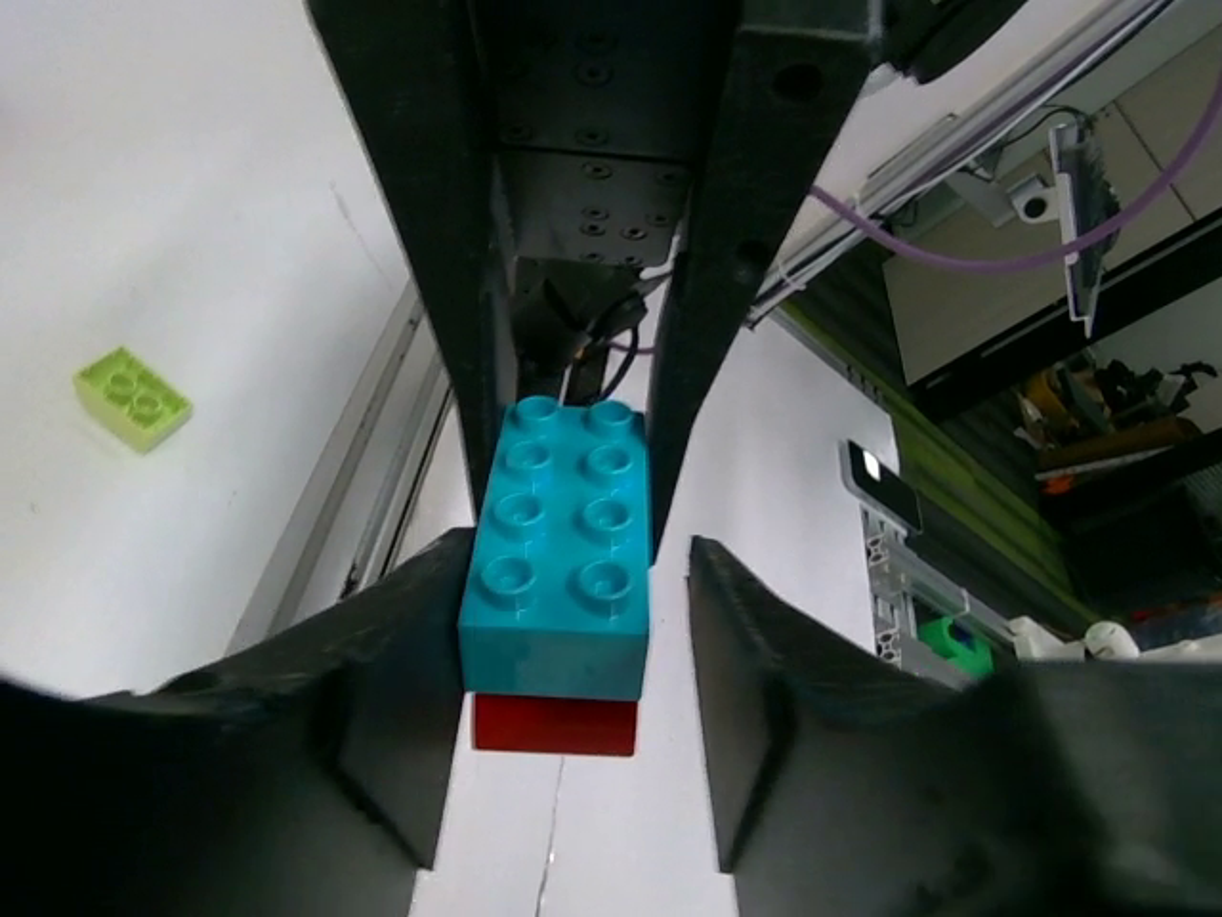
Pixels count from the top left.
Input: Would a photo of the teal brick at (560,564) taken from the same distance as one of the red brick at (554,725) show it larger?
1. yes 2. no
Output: 1.
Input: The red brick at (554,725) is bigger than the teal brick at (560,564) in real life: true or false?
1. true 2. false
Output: 2.
